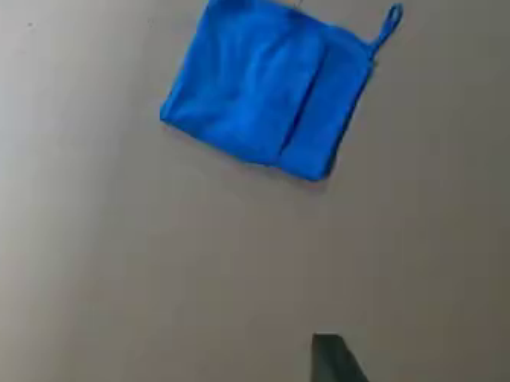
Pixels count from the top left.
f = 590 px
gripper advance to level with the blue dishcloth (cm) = 42
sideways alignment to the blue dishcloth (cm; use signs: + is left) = -10
